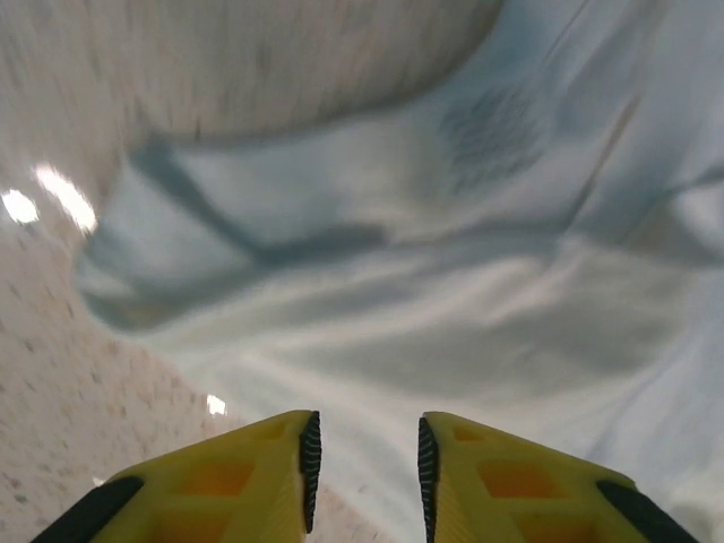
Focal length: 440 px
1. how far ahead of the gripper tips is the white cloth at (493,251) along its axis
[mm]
57 millimeters.
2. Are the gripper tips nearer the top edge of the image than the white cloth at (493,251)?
No.
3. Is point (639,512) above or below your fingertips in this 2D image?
Below.
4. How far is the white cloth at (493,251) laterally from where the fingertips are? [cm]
Right 3.8 centimeters.
